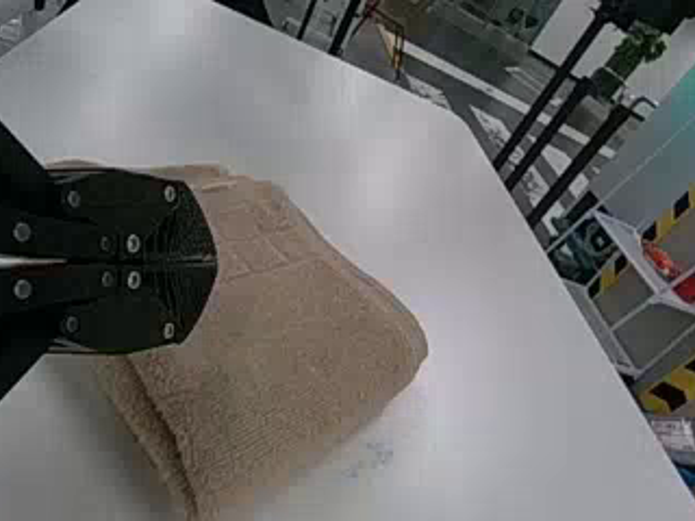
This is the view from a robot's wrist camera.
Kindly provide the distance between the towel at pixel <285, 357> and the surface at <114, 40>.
0.422 m.
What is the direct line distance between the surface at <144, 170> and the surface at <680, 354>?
2.212 m.
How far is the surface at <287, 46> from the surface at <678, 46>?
10.110 m.
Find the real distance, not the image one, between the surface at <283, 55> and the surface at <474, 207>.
0.361 m.
